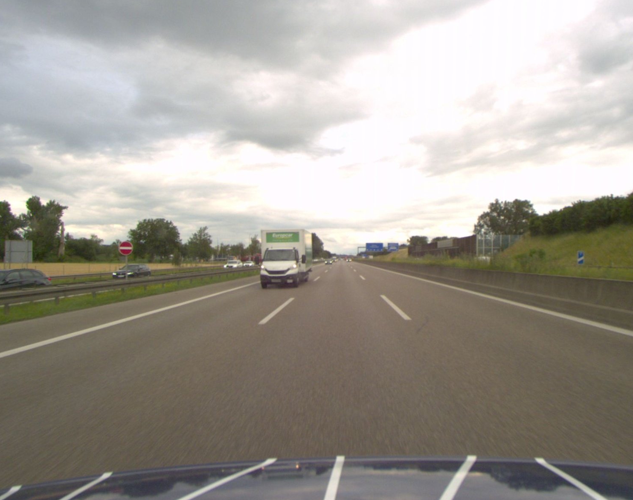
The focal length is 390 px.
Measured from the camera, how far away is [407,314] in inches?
423

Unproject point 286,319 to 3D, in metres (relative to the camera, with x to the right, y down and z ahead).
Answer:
(-0.80, 1.95, 10.79)

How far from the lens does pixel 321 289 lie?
20.5m

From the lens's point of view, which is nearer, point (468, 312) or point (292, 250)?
point (468, 312)

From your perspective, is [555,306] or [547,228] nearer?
[555,306]

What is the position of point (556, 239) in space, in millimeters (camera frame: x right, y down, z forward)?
(44674, -1938, 69295)

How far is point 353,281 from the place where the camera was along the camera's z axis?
1014 inches

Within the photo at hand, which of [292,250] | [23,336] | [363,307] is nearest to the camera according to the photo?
[23,336]

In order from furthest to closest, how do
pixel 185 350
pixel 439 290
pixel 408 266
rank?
pixel 408 266 → pixel 439 290 → pixel 185 350

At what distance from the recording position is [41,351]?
7.86 metres

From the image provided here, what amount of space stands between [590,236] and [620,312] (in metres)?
62.2

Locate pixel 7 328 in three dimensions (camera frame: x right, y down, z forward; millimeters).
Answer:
(-8080, 2085, 10744)

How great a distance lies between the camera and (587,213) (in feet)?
203

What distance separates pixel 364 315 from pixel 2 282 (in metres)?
16.0

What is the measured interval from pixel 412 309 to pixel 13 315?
42.7 ft

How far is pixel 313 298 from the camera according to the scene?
628 inches

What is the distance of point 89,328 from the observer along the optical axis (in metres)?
10.4

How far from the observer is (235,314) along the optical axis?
12.1 meters

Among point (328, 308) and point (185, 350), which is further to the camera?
point (328, 308)

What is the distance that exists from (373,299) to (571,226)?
70186 millimetres

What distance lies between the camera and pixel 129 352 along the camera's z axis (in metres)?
7.51

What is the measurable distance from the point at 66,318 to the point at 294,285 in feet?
42.7

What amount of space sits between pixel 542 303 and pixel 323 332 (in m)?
6.73
